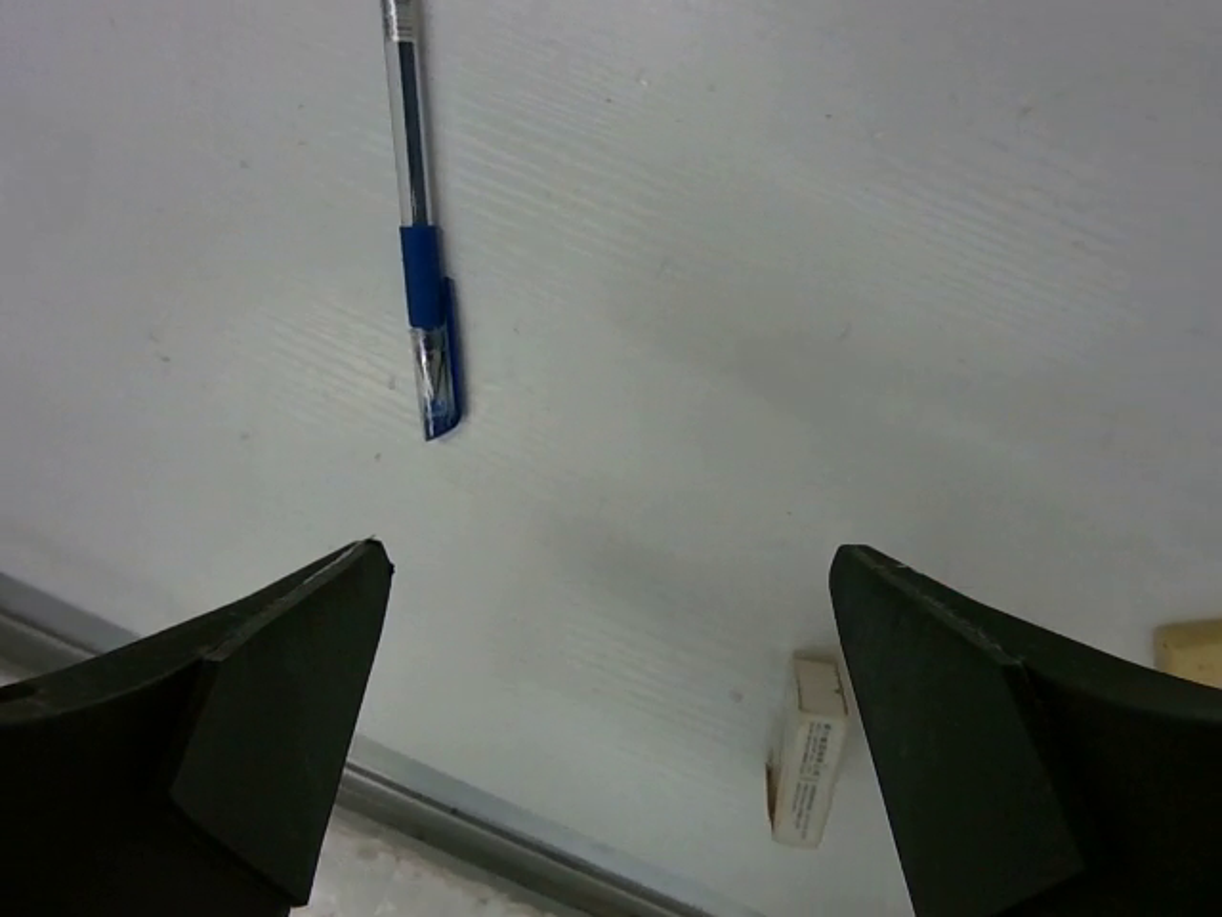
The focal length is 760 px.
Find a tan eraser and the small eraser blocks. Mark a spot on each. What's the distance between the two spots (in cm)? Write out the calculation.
Tan eraser: at (1196, 650), depth ~ 21.7 cm
Small eraser blocks: at (810, 749), depth ~ 22.9 cm
Offset across the image ~ 11.5 cm
Depth offset = 22.9 - 21.7 = 1.2 cm
Total distance = sqrt(offset across the image**2 + depth offset**2) = sqrt(11.5**2 + 1.2**2) = 11.6 cm
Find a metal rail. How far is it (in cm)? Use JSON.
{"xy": [478, 812], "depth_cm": 31.1}
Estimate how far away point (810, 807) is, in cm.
23.7
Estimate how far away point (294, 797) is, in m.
0.11
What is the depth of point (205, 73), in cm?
21.3
